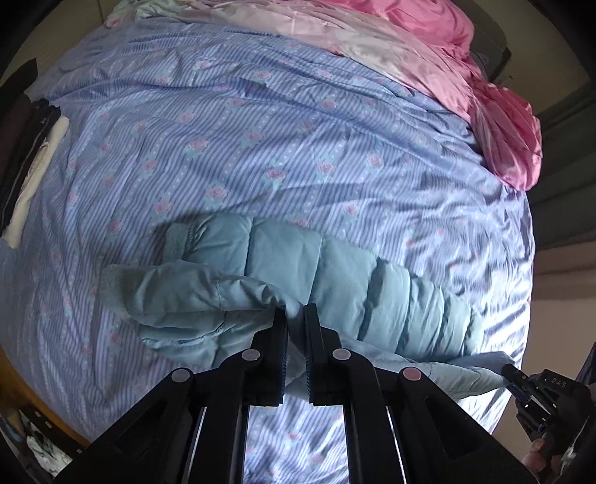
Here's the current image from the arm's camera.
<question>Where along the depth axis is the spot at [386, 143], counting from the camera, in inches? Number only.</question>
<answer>12.0</answer>
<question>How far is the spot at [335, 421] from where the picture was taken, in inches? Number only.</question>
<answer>9.7</answer>
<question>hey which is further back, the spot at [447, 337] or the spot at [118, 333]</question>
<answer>spot at [447, 337]</answer>
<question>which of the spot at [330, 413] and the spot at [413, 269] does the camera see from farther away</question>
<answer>spot at [413, 269]</answer>
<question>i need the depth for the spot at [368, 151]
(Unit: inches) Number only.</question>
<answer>11.3</answer>
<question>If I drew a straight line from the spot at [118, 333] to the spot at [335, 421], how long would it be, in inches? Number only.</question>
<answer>11.8</answer>
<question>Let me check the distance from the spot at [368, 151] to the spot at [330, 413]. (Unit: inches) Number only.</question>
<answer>14.1</answer>
